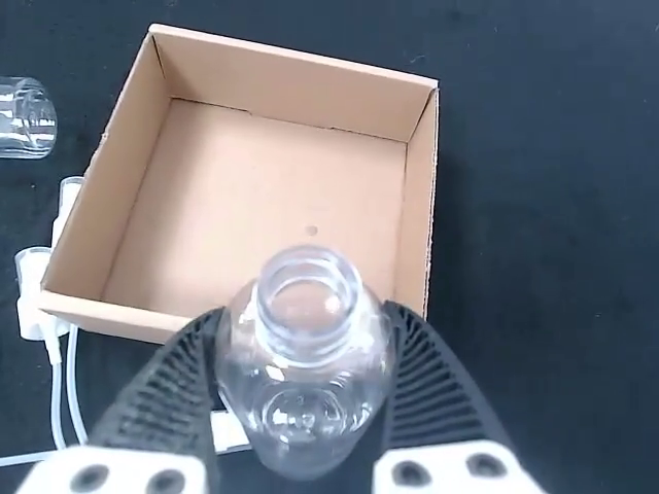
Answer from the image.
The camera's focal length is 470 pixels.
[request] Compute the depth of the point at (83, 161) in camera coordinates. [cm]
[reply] 25 cm.
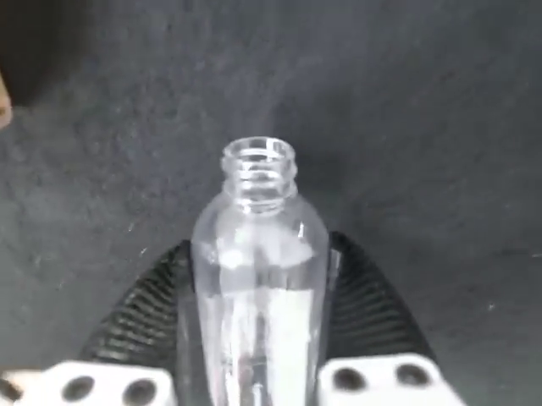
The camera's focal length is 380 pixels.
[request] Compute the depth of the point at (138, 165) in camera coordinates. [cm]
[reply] 13 cm.
